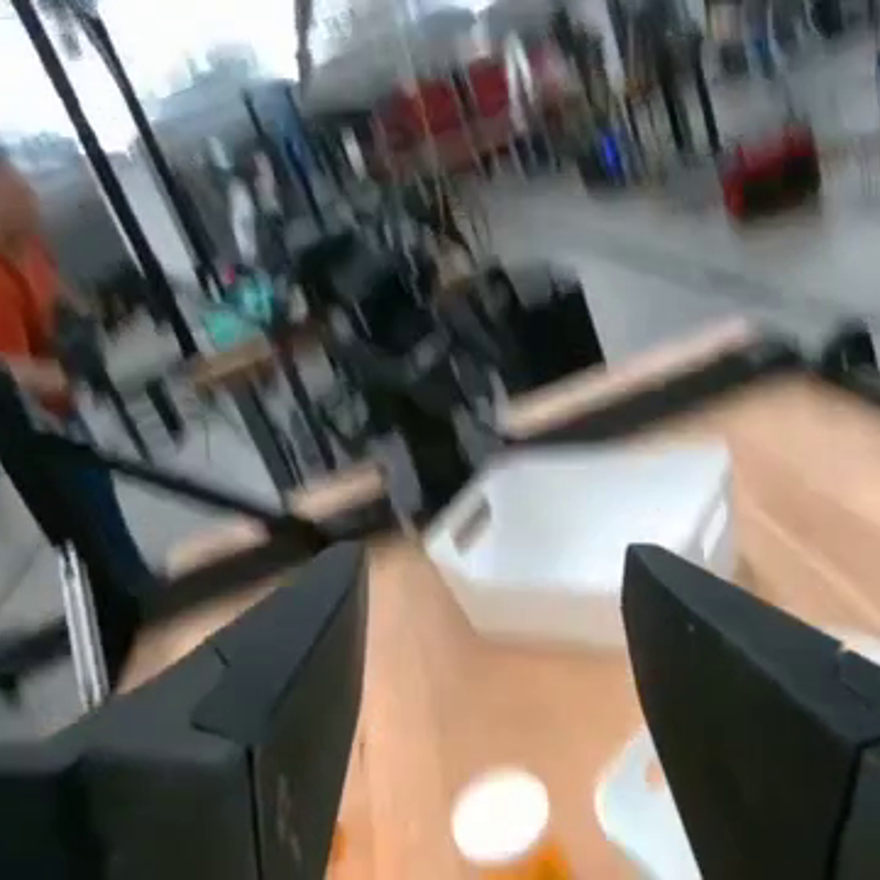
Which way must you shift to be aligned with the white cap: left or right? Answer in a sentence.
To bring the tool in line with the white cap, nudge it right.
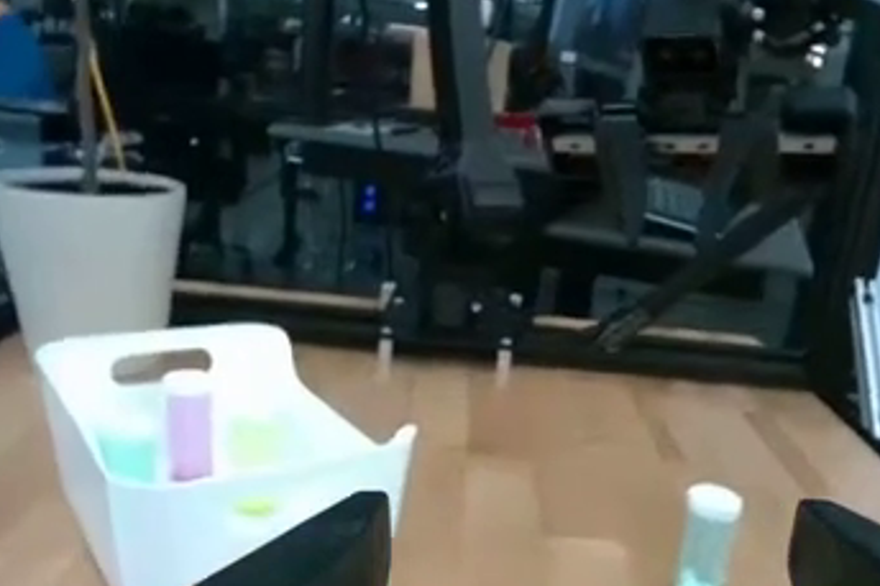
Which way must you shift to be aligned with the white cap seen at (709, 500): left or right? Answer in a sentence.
To bring the tool in line with the white cap seen at (709, 500), nudge it right.
